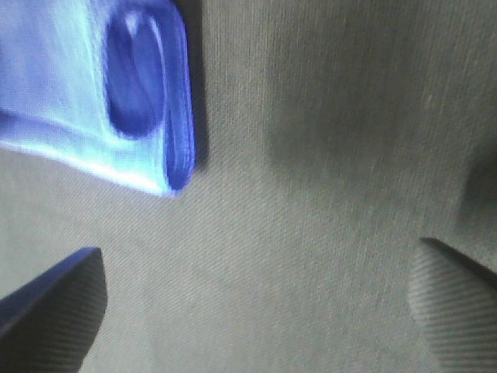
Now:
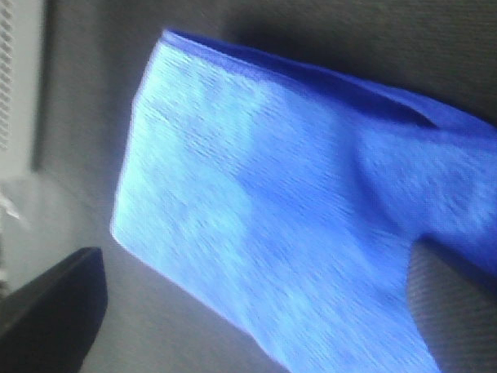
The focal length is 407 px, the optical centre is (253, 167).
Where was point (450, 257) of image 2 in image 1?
on the gripper
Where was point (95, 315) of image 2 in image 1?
on the gripper
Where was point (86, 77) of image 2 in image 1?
out of view
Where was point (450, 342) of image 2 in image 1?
on the gripper
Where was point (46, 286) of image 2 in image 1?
on the gripper
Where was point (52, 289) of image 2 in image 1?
on the gripper
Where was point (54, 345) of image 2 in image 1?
on the gripper
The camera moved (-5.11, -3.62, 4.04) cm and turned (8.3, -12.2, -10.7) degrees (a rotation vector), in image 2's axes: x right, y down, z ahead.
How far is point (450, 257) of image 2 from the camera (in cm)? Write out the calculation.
Same point in image 1: it moves with the camera, so can't triangulate
Estimated depth: about 10.2 cm
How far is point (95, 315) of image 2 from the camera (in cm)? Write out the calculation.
Same point in image 1: it moves with the camera, so can't triangulate
Estimated depth: about 11.2 cm
